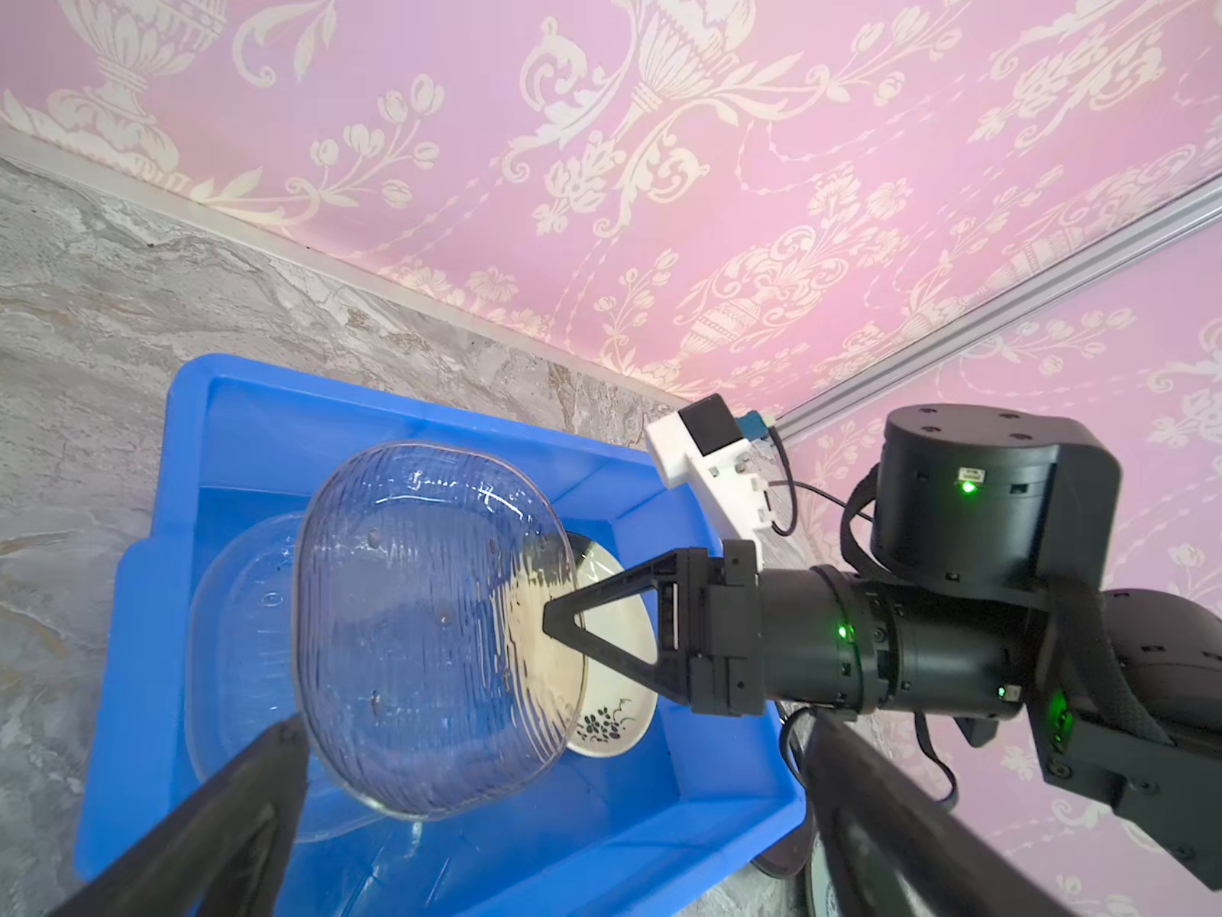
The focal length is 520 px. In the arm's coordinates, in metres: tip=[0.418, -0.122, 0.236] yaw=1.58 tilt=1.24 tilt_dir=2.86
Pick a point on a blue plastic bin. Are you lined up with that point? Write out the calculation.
Blue plastic bin: pixel (574, 829)
Going straight down, the gripper lands at: (239, 821)
Error right in the image ≈ 0.195 m
Error up in the image ≈ 0.004 m
Image right, in the arm's axes = (cos(yaw), sin(yaw)) = (cos(1.58), sin(1.58)) = (-0.009, 1.000)
Image up, in the arm's axes = (-sin(yaw), cos(yaw)) = (-1.000, -0.009)
Move = error right × image right + error up × image up = 0.195 × (-0.009, 1.000) + 0.004 × (-1.000, -0.009) = (-0.006, 0.195) m
Target = tip + move = (0.418, -0.122) + (-0.006, 0.195) = (0.412, 0.073) m
Distance to move = √((-0.006)² + 0.195²) = 0.195 m
Lined up (within 0.02 m)? 0.195 ≥ 0.02, so no
